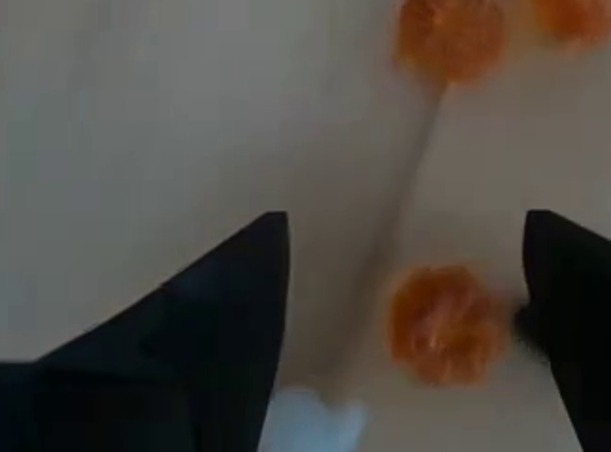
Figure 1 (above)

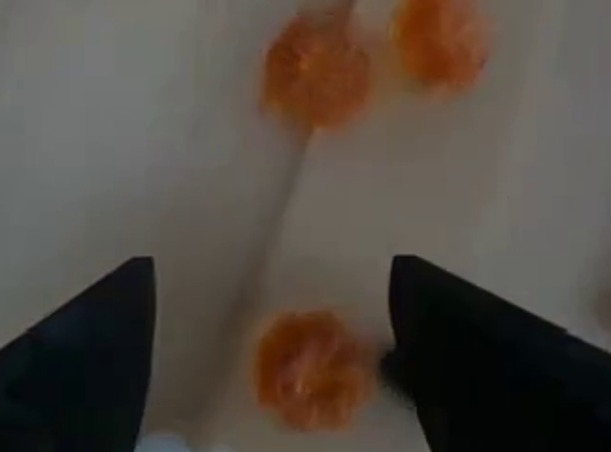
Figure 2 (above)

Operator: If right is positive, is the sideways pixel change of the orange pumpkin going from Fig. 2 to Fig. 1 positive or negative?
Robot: positive
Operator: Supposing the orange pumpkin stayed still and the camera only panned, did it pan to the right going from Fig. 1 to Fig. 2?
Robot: yes
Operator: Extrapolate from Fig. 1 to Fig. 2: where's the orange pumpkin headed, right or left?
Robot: left
